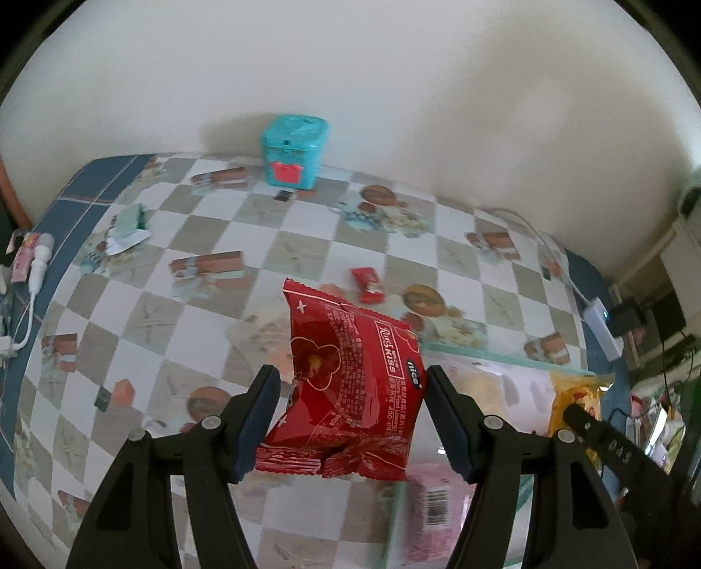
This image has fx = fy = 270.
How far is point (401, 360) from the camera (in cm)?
10.3
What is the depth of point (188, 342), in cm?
22.6
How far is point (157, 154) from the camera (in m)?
0.360
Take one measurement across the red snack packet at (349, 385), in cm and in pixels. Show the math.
True size ≈ 5.1 cm
Opposite edges: (293, 377), (423, 397)
Size in pixels = √((423 - 293)² + (397 - 377)²) = 132 px
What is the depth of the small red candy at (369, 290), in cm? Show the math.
True size ≈ 4.1 cm
Opposite edges: (362, 267), (373, 304)
Size in pixels = √((373 - 362)² + (304 - 267)²) = 39 px
Distance = focal length × true size / size in pixels = 270 × 4.1 / 39 = 28.4 cm
